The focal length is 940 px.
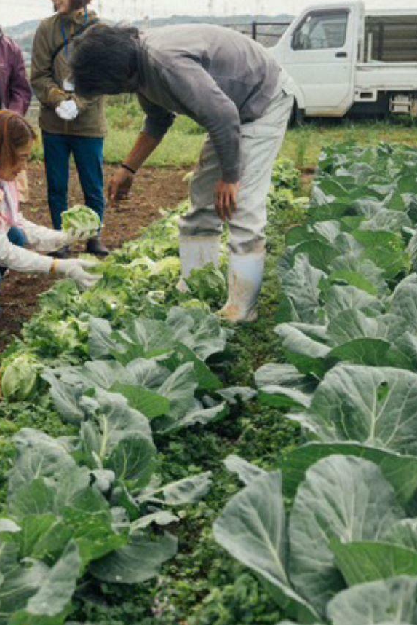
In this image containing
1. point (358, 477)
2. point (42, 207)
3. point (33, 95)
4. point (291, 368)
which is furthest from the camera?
point (42, 207)

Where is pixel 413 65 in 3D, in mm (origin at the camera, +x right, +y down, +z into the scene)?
(3832, -4596, 18195)

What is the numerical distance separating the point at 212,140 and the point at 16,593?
3004 millimetres

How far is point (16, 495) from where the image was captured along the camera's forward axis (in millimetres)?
2449

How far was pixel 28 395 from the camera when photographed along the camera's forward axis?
3816 millimetres

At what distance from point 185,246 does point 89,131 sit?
4.60ft

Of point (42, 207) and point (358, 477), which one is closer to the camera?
point (358, 477)

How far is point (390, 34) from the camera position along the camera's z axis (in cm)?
2097

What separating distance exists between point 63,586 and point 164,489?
0.76 meters

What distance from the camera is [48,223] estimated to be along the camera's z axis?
8923 mm

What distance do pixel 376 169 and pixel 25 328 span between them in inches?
190

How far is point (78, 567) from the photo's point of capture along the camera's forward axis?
206 centimetres

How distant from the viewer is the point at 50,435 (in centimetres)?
318

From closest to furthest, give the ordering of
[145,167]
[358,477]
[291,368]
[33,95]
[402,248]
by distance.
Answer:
[358,477] → [291,368] → [402,248] → [33,95] → [145,167]

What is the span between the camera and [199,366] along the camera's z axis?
362 centimetres

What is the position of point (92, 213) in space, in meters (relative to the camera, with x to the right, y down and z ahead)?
(-0.77, -0.65, 6.22)

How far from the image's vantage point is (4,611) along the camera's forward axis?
6.76ft

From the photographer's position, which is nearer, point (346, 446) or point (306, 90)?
point (346, 446)

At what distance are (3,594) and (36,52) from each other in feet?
16.6

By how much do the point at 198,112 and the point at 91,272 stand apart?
5.74ft

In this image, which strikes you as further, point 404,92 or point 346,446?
point 404,92

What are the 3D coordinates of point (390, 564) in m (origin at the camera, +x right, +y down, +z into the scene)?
(0.33, 0.45, 1.67)

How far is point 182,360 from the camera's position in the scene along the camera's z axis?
146 inches
